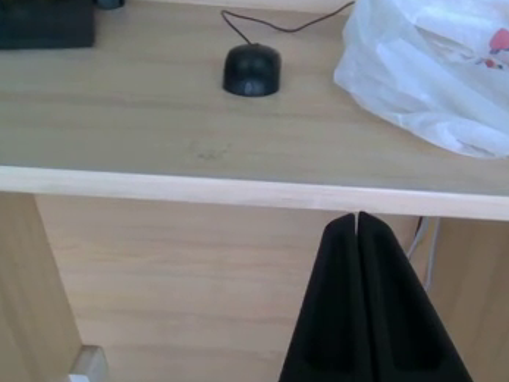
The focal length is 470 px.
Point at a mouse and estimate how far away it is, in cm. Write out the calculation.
Location: (253, 62)
Edges: (225, 70), (280, 70)
Size in pixels = 280 - 225 = 55 px
Actual size ~ 5.0 cm
Depth = focal length * actual size / size in pixels = 470 * 5.0 / 55 = 42.7 cm
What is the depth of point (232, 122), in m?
0.358
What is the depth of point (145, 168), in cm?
27.9
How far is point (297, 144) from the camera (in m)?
0.331
